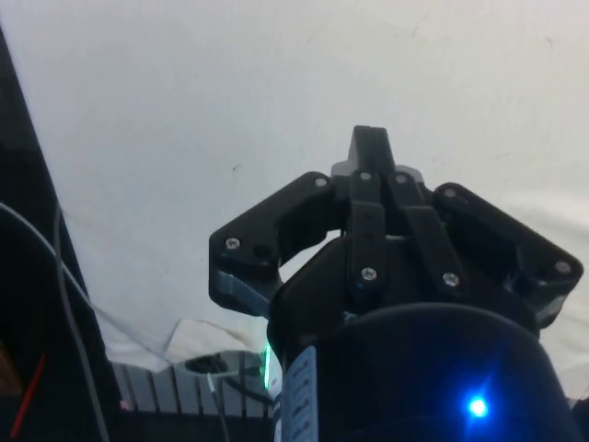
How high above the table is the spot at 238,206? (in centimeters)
0.0
